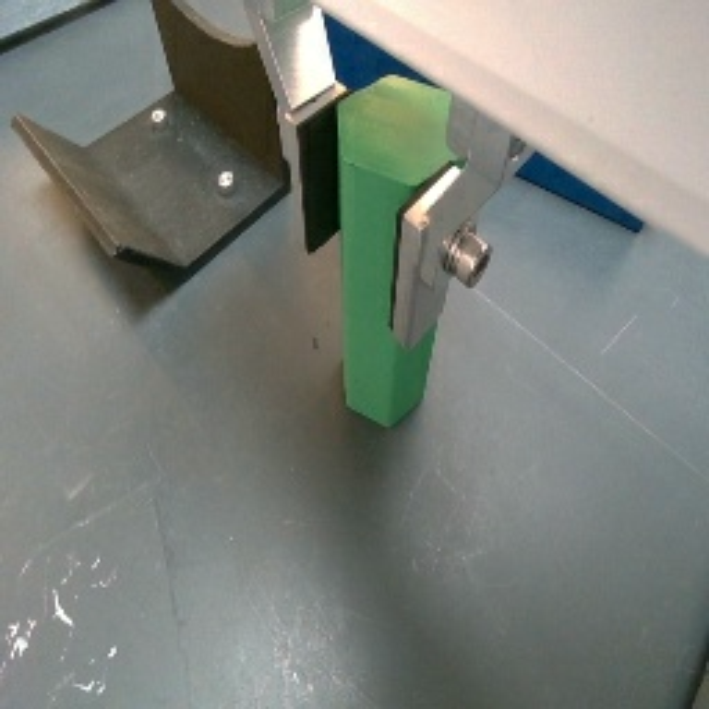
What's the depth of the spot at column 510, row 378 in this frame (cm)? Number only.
20.4

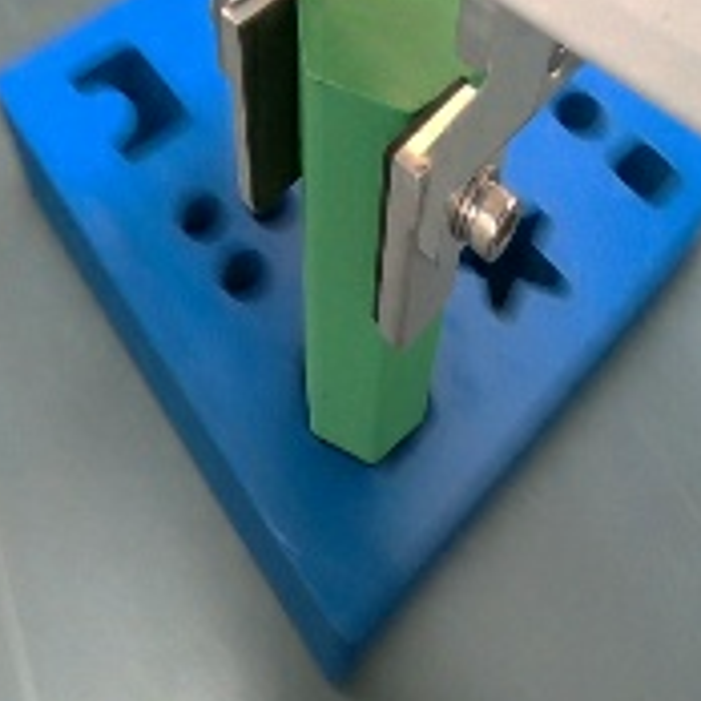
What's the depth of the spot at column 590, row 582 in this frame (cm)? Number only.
23.9

